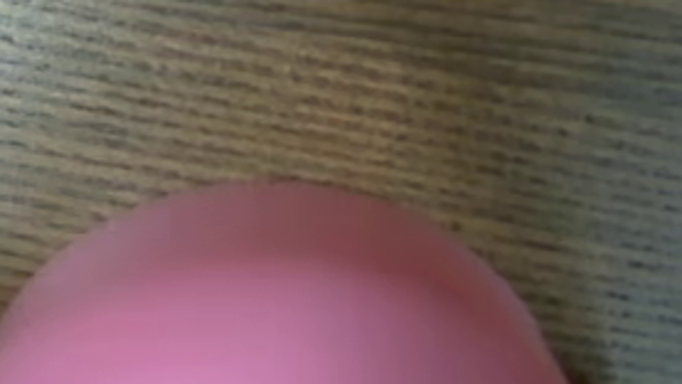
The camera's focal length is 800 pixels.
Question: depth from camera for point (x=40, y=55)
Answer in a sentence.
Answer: The estimated depth of point (x=40, y=55) from the camera is 84 mm.

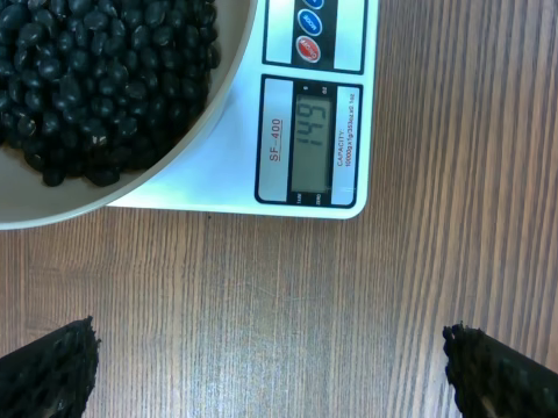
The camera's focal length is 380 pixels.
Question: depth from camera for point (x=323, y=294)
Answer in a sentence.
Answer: The estimated depth of point (x=323, y=294) from the camera is 222 mm.

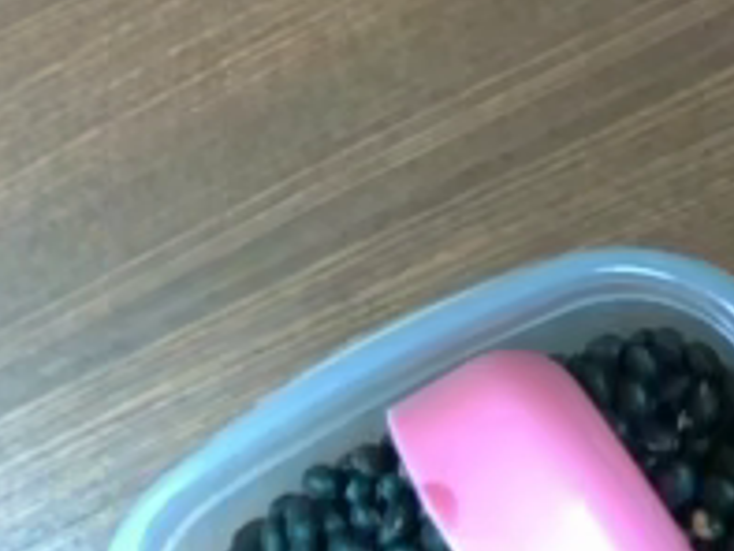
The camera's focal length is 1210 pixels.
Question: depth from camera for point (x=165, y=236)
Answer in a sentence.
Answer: The estimated depth of point (x=165, y=236) from the camera is 362 mm.

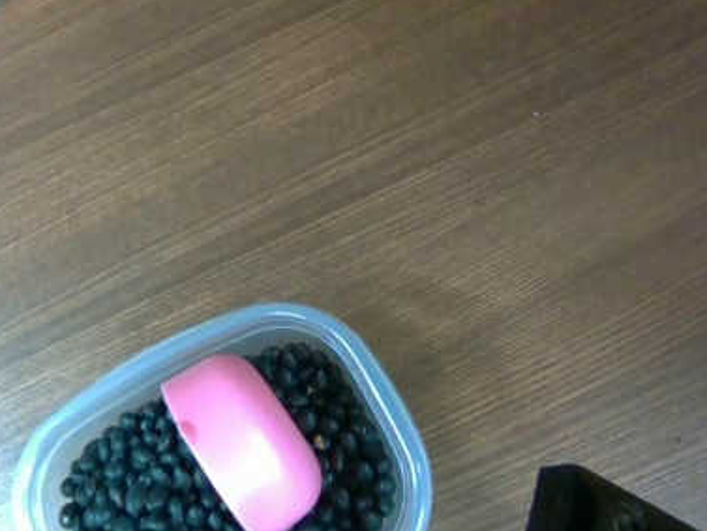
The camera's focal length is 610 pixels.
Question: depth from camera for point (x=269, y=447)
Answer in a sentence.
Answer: The estimated depth of point (x=269, y=447) from the camera is 217 mm.

